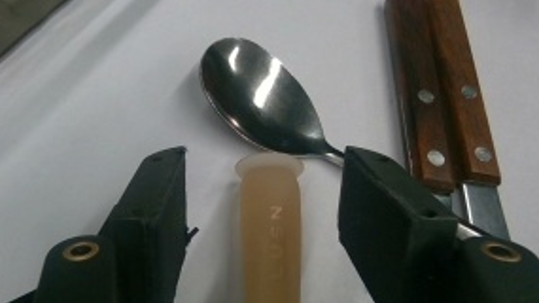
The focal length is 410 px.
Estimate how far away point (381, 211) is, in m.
0.078
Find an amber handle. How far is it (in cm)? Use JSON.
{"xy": [479, 169], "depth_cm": 13.8}
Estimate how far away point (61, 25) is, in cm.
16.2
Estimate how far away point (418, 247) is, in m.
0.069
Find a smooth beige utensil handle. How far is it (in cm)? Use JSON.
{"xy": [269, 171], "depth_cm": 12.1}
